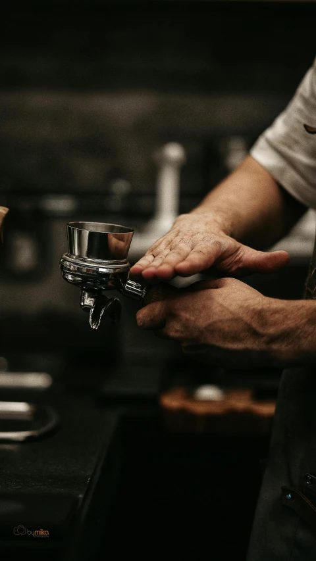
Operator: How much length does the metal cup have? [m] Number only.
Robot: 0.063
Operator: Distance of the metal cup from the lens? [m] Number only.
Robot: 0.777
